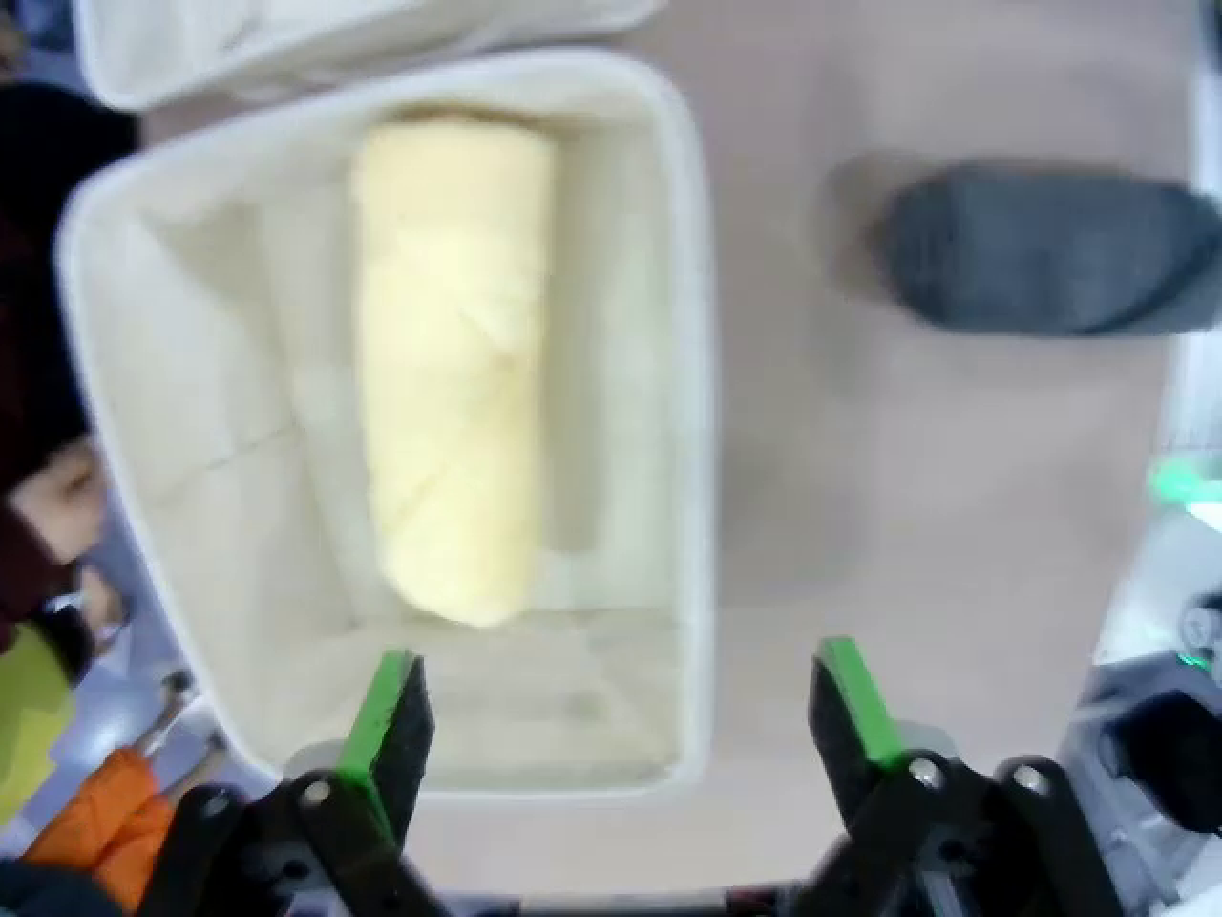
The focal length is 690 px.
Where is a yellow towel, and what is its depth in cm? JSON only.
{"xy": [461, 365], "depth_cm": 26.6}
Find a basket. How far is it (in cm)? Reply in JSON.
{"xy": [692, 480], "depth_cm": 21.9}
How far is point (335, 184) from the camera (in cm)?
30.0
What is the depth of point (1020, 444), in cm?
34.7
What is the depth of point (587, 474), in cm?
36.0
